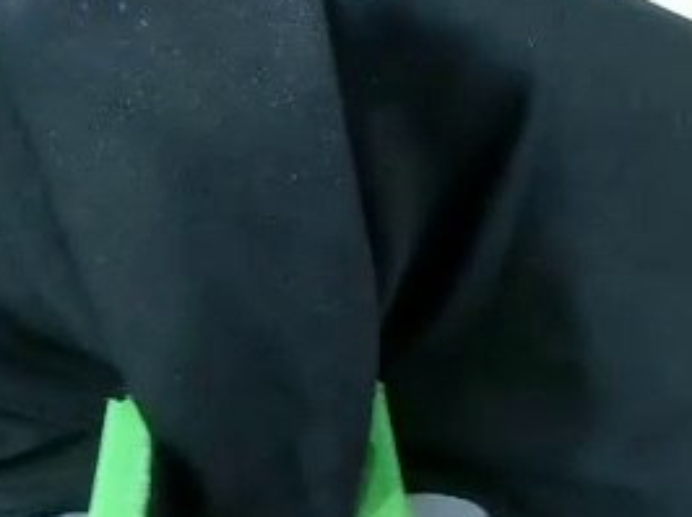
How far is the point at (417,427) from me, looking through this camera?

13.9 cm.

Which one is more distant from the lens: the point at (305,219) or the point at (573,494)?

The point at (573,494).

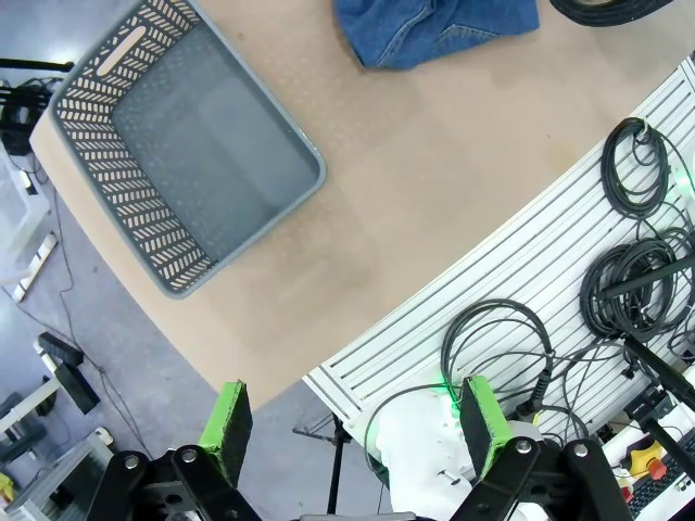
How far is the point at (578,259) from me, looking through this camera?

62.1 cm.

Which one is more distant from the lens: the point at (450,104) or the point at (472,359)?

The point at (472,359).

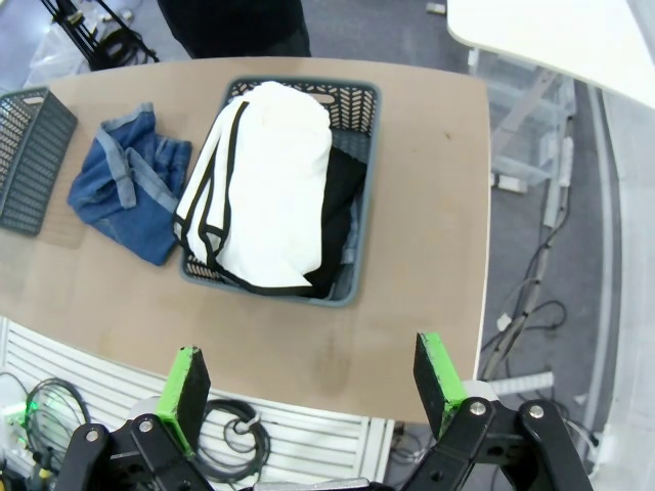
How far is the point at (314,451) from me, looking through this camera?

63.0 cm.

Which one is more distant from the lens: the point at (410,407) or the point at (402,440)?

The point at (402,440).

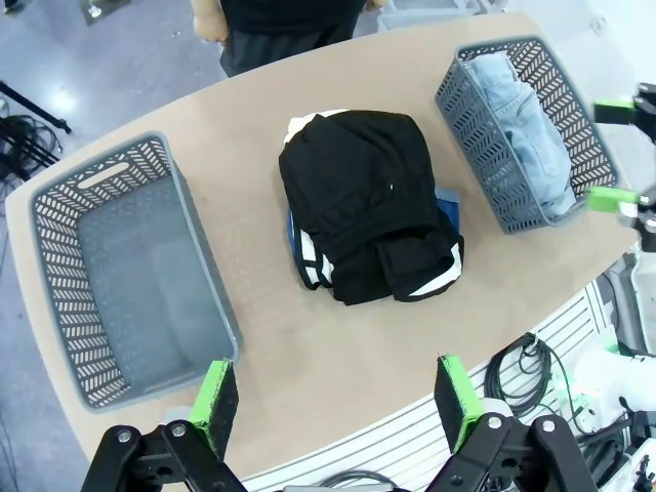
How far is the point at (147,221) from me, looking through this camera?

51.6 cm.

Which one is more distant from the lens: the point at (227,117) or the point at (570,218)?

The point at (227,117).

